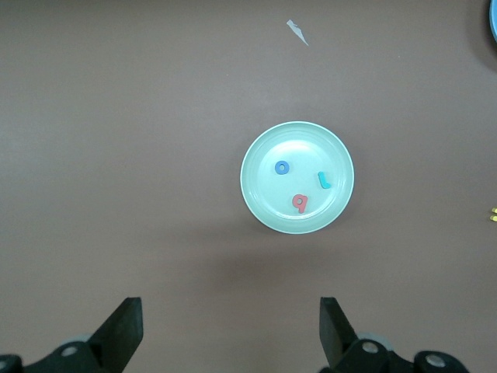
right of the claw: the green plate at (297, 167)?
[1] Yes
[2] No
1
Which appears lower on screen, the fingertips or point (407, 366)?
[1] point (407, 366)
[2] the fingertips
1
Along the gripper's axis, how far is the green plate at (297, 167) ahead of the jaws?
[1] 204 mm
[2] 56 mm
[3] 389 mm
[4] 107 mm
3
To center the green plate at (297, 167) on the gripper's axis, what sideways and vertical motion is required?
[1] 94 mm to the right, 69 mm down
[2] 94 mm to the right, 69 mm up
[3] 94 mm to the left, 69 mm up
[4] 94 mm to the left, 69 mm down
2
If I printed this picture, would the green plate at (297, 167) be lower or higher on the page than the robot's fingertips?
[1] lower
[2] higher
2
